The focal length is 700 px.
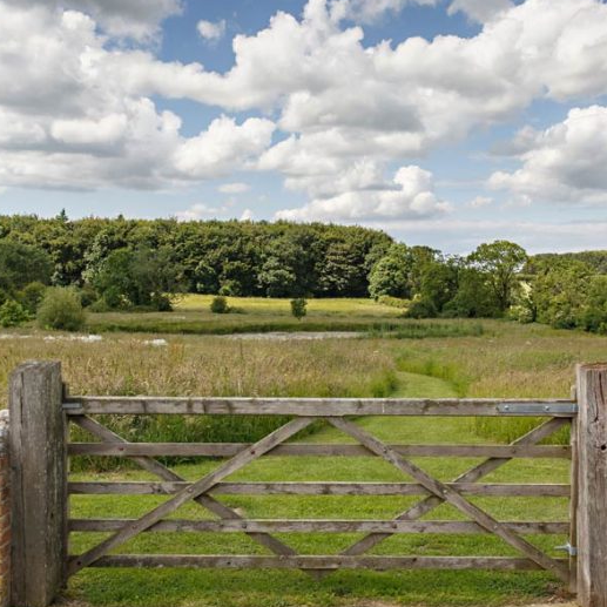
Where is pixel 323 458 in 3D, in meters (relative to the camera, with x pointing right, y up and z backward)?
(0.30, -2.28, -10.32)

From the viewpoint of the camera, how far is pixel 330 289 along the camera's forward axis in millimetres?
76998

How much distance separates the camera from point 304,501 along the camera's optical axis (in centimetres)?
809

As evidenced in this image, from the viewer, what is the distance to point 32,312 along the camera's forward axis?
49051mm

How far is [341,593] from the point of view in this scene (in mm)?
5417

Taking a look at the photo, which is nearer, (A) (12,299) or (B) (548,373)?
(B) (548,373)

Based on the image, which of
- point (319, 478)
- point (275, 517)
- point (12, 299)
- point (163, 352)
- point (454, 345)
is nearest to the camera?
point (275, 517)

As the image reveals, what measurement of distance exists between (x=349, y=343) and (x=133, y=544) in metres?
22.5

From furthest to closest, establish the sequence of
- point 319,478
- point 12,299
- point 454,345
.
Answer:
point 12,299
point 454,345
point 319,478

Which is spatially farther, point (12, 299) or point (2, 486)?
point (12, 299)

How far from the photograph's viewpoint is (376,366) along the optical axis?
1943 centimetres

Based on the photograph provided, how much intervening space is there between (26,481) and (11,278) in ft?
186

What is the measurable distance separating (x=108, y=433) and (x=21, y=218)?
79.4 metres

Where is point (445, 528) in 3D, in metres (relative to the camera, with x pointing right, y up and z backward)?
(1.08, -1.72, -5.31)

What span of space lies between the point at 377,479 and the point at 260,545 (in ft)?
9.59

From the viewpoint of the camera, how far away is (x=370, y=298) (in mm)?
75897

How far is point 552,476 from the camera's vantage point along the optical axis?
370 inches

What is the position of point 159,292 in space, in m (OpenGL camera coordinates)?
(-12.48, 0.91, -60.75)

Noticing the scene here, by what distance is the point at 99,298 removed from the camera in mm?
59408

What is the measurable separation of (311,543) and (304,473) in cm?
271

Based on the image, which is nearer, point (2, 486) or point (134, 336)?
point (2, 486)

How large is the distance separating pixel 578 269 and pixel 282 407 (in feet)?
210

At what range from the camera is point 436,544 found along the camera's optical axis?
258 inches
